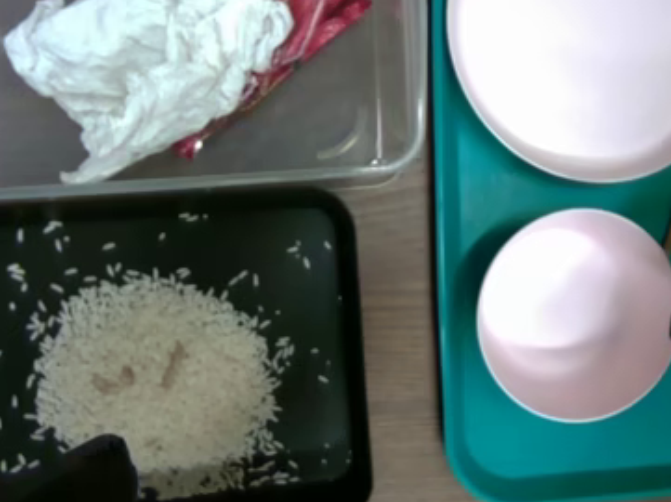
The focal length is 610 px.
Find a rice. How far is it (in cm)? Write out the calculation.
Pixel: (140, 383)
Edges: (59, 325), (281, 447)
Span in pixels = sqrt((281 - 59)^2 + (447 - 325)^2) = 253 px
Real span ≈ 14.4 cm
Depth = focal length * real span / span in pixels = 610 * 14.4 / 253 = 34.7 cm
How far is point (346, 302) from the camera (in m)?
0.362
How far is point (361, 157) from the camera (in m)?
0.360
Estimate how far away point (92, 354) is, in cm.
34.3
